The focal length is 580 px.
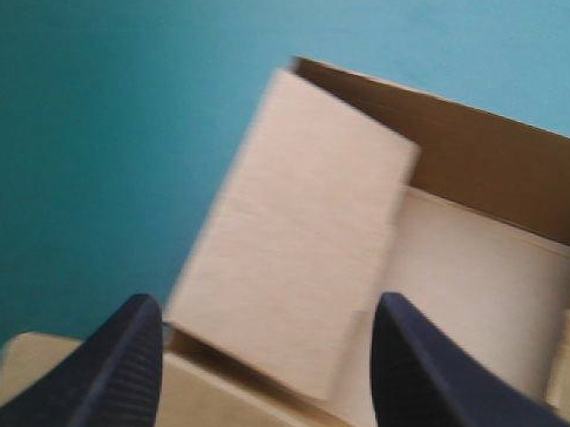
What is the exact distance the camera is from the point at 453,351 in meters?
0.097

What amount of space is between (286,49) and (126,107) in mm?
152

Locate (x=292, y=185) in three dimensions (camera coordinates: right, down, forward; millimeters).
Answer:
(4, -16, 339)

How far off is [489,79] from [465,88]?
0.072 ft

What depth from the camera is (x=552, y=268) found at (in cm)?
42.2

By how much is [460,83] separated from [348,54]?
3.81 inches

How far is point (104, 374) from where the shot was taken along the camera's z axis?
87mm

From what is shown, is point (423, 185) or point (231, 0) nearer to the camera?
point (423, 185)

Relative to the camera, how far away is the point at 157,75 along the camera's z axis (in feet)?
1.684

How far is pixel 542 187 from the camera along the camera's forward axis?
0.379 meters

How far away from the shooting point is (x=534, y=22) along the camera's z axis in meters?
0.503

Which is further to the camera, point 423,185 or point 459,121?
point 423,185

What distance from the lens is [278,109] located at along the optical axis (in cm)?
35.3

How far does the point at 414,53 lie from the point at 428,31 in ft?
0.089

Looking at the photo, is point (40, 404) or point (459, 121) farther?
point (459, 121)

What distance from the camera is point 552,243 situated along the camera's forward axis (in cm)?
42.8

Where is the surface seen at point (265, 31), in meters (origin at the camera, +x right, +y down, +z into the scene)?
(-0.018, -0.167, 0.524)

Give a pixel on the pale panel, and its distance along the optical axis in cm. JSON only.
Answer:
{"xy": [305, 234], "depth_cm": 33.2}
